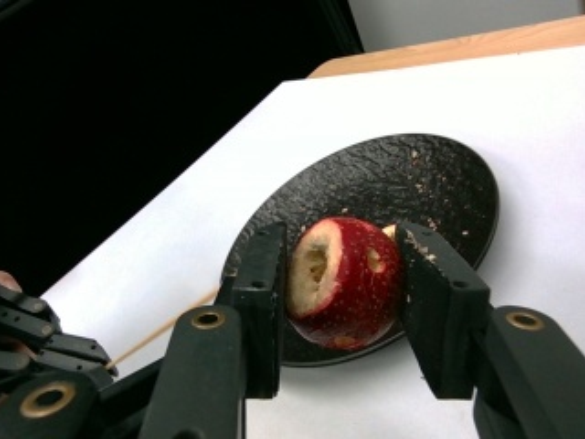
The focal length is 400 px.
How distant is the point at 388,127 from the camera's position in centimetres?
39.0

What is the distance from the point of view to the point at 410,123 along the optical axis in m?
0.373

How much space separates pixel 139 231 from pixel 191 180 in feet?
0.339

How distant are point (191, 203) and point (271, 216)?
0.690 feet

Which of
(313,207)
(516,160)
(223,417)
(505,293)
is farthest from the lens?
(313,207)

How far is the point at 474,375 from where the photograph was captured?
0.226 feet

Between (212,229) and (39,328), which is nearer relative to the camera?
(39,328)

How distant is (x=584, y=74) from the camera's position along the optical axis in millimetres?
289

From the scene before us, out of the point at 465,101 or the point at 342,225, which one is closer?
the point at 342,225

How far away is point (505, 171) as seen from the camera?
0.878 feet

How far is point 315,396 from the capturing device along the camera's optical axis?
0.745 ft

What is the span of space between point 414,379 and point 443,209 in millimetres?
109

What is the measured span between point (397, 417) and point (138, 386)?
168mm

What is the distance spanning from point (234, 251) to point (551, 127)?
0.255 meters

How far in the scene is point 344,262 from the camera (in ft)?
0.268

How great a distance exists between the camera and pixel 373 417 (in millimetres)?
200

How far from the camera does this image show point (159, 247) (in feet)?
1.598

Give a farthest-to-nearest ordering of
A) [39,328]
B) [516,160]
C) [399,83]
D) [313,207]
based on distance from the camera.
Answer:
[399,83], [313,207], [516,160], [39,328]

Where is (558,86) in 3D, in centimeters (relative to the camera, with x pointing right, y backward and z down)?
(20.3, -29.5, -10.1)

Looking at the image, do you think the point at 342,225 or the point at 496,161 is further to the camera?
the point at 496,161

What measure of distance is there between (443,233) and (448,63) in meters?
0.257

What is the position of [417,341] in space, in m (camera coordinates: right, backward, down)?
(0.026, -0.081, 0.025)

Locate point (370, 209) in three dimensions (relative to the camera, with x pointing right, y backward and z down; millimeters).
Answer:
(59, -300, -8)
